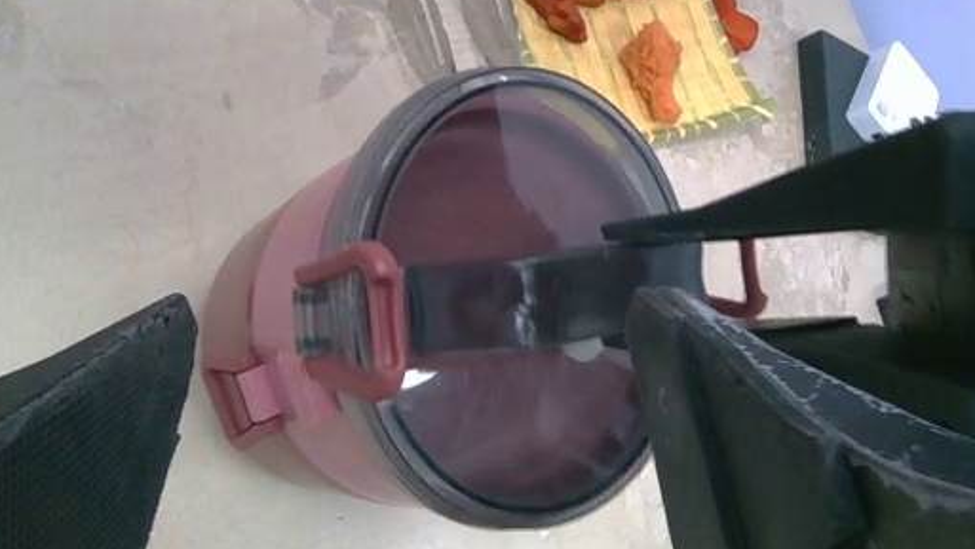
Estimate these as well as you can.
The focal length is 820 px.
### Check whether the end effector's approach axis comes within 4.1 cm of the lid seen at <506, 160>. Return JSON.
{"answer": false}

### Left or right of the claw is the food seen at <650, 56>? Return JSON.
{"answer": "right"}

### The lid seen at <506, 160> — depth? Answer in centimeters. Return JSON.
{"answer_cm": 25.9}

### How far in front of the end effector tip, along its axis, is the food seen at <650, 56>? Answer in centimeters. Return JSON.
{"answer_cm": 34.9}

